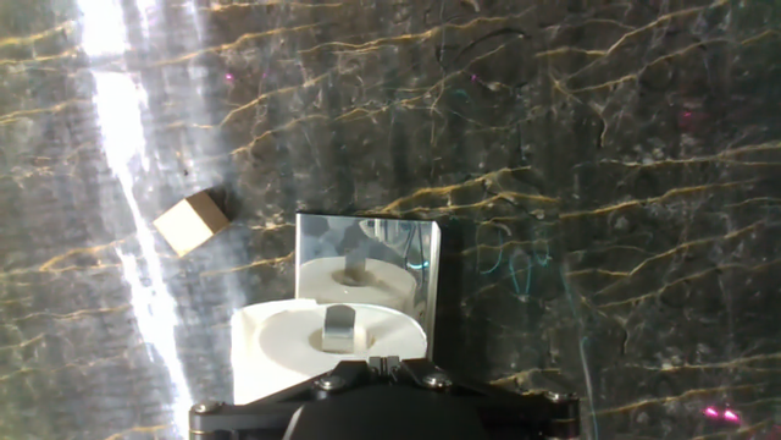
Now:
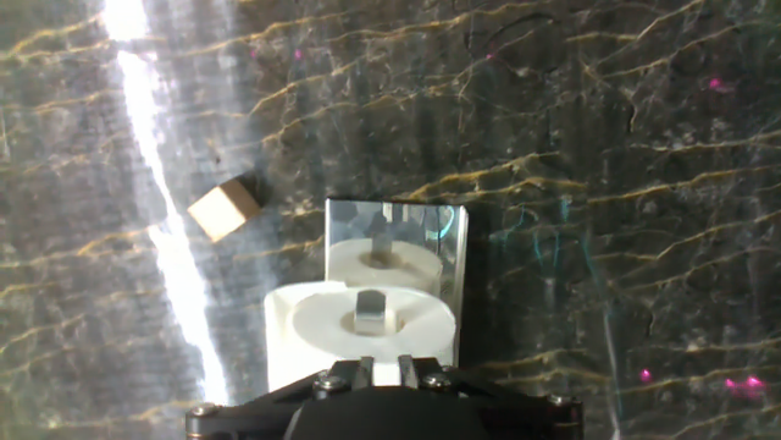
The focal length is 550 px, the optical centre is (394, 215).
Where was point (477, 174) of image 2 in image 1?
[450, 188]
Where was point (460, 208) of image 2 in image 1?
[433, 223]
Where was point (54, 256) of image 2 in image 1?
[14, 272]
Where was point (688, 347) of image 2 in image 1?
[663, 366]
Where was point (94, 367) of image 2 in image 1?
[53, 390]
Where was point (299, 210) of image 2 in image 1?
[269, 225]
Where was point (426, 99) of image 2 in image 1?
[398, 112]
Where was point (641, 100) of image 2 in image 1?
[611, 115]
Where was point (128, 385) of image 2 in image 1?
[90, 409]
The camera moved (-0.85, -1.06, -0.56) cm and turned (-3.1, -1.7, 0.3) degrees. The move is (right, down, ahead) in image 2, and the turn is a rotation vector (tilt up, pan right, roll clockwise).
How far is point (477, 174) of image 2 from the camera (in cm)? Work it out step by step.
In image 1: (450, 188)
Lens distortion: small
Corrected for the turn = (450, 188) rotated by (3.1, 1.7, -0.3) degrees = (467, 158)
Shift in y = 158 - 174 = -16 px
Pixels from centre = 158 - 215 = -57 px
Depth = (focal length × move down - pixels from centre × move ahead) / shift = (550 × (-1.06) - (-57) × (-0.56)) / (-16) = (-583 - 31.92) / (-16) = -614.92 / (-16) = 38.4 cm
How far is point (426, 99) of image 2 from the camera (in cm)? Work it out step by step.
In image 1: (398, 112)
Lens distortion: small
Corrected for the turn = (398, 112) rotated by (3.1, 1.7, -0.3) degrees = (414, 81)
Shift in y = 81 - 99 = -18 px
Pixels from centre = 81 - 215 = -134 px
Depth = (focal length × move down - pixels from centre × move ahead) / shift = (550 × (-1.06) - (-134) × (-0.56)) / (-18) = (-583 - 75.04) / (-18) = -658.04 / (-18) = 36.6 cm
